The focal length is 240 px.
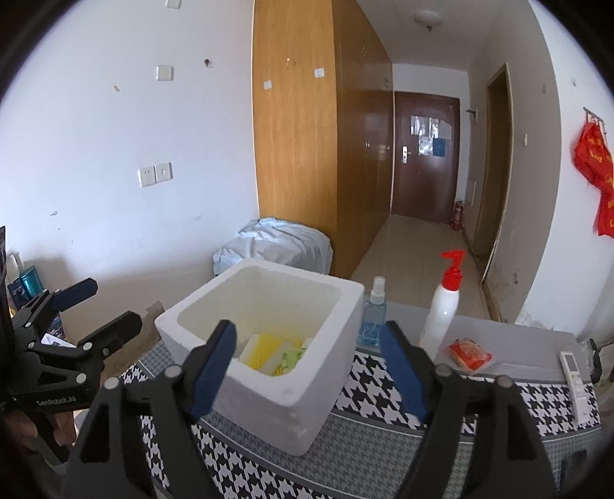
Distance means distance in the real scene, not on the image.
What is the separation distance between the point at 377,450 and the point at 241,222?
4.920ft

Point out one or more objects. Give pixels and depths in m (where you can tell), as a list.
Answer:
- houndstooth tablecloth (384, 384): 0.311 m
- blue spray bottle (372, 315): 0.362 m
- yellow sponge (265, 351): 0.326 m
- white foam box (299, 388): 0.153 m
- white remote (574, 378)
- orange packet (470, 355): 0.305 m

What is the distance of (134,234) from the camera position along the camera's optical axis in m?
0.866

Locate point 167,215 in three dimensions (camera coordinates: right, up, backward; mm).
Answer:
(-697, 226, -1012)

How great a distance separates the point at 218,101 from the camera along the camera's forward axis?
1.060 m

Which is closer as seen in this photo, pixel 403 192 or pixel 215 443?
pixel 215 443

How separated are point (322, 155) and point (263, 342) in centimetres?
120.7

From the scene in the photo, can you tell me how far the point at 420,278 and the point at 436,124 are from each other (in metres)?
2.496

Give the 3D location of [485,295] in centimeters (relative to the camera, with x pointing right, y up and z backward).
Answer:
(154.5, -29.6, -159.0)

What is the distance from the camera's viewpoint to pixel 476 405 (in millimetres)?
55

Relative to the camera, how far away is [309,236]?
1409mm

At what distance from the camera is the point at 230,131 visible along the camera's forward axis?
1220 mm

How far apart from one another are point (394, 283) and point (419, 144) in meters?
2.428

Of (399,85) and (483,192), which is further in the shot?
(399,85)

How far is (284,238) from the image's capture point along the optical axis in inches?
55.21

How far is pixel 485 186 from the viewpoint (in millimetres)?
1915

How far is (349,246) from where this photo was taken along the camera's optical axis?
178.6cm

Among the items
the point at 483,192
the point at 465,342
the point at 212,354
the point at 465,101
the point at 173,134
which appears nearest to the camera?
the point at 212,354
